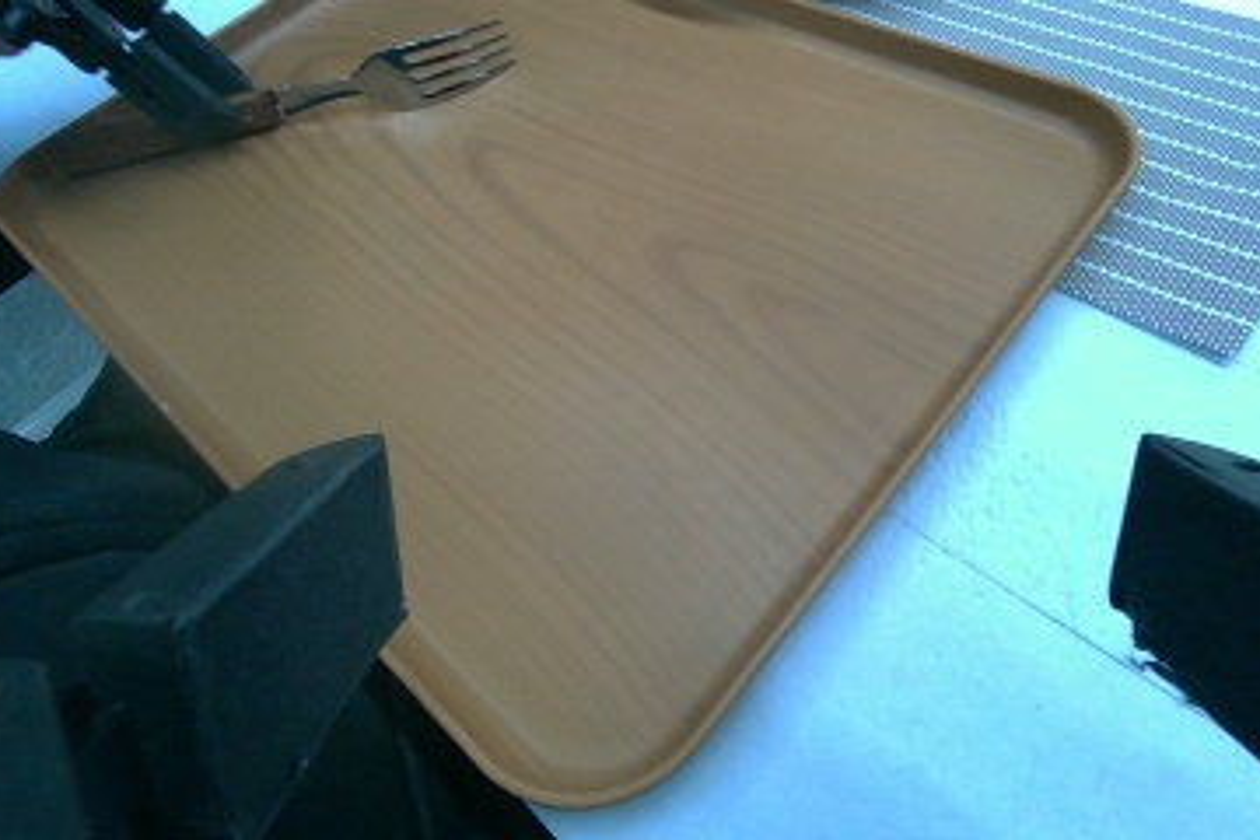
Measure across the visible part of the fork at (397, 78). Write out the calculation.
Real size ~ 10.0 cm
Endpoints: (283, 111), (509, 48)
Size in the image = sqrt((509 - 283)**2 + (111 - 48)**2) = 235 px
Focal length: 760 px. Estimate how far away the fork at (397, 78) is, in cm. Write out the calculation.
Distance from the camera = focal length * real size / size in the image = 760 * 10.0 / 235 = 32.3 cm
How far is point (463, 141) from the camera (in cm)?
29.8
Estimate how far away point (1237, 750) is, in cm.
15.7
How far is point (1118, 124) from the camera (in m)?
0.239
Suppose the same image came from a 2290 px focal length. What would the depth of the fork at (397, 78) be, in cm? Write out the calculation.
Distance from the camera = focal length * real size / size in the image = 2290 * 10.0 / 235 = 97.4 cm
